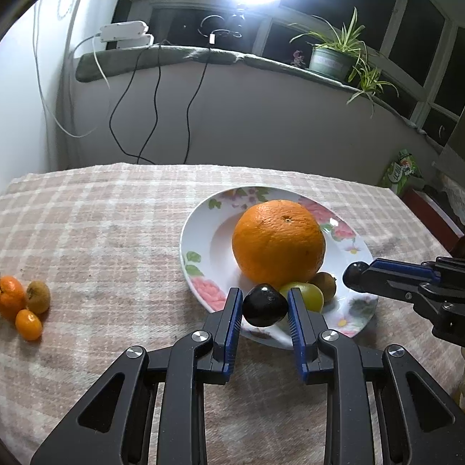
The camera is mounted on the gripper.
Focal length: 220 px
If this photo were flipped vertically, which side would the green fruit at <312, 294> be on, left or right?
right
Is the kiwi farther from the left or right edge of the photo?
left
